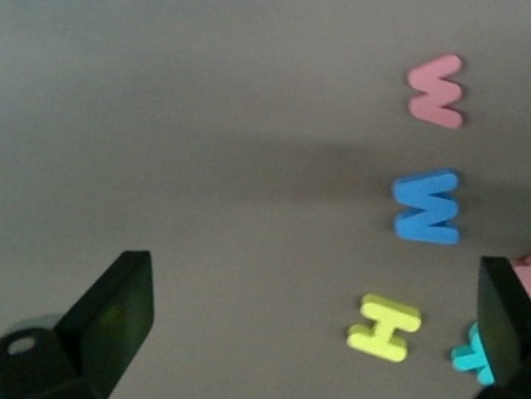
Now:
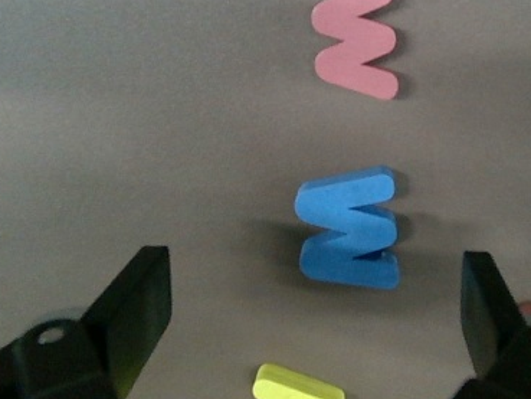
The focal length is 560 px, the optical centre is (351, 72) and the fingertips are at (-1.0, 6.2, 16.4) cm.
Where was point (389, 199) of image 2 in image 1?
[453, 189]
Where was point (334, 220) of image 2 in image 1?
[418, 202]
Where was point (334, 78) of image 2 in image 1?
[421, 115]
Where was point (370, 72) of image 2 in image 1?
[444, 112]
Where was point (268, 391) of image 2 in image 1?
[371, 310]
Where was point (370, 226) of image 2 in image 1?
[441, 206]
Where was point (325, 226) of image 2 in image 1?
[412, 205]
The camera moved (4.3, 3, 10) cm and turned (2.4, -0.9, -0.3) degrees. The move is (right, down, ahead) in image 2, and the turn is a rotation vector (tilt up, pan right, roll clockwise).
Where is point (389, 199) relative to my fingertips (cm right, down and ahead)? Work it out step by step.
Match in image 1: (453, 189)
Lens distortion: small
With the camera's turn undone = (453, 189) rotated by (-2.4, 0.9, 0.3) degrees = (462, 215)
Disparity in x = 462 - 389 = 73 px
Pixels from centre = 462 - 351 = 111 px
Depth = (focal length * move right - pixels from centre * move ahead) / disparity = (560 * 4.3 - 111 * 10) / 73 = (2408 - 1110) / 73 = 1298 / 73 = 17.8 cm
Right of the camera = (x - centre x) * depth / focal length = (389 - 351) * 17.8 / 560 = 1.2 cm
Down from the camera = (y - centre y) * depth / focal length = (199 - 72) * 17.8 / 560 = 4.0 cm
From the fingertips = (right, down, depth) - fingertips = (1.2, 4.0, 17.8) - (-1.0, 6.2, 16.4) = (2.2, -2.2, 1.4) cm
Between the fingers? no
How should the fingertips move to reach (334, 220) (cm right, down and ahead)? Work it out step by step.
Match in image 1: (418, 202)
Lens distortion: small
With the camera's turn undone = (418, 202) rotated by (-2.4, 0.9, 0.3) degrees = (427, 228)
Disparity in x = 427 - 334 = 93 px
Pixels from centre = 427 - 351 = 76 px
Depth = (focal length * move right - pixels from centre * move ahead) / disparity = (560 * 4.3 - 76 * 10) / 93 = (2408 - 760) / 93 = 1648 / 93 = 17.7 cm
Right of the camera = (x - centre x) * depth / focal length = (334 - 351) * 17.7 / 560 = -0.5 cm
Down from the camera = (y - centre y) * depth / focal length = (220 - 72) * 17.7 / 560 = 4.7 cm
From the fingertips = (right, down, depth) - fingertips = (-0.5, 4.7, 17.7) - (-1.0, 6.2, 16.4) = (0.5, -1.5, 1.3) cm
Between the fingers? maybe
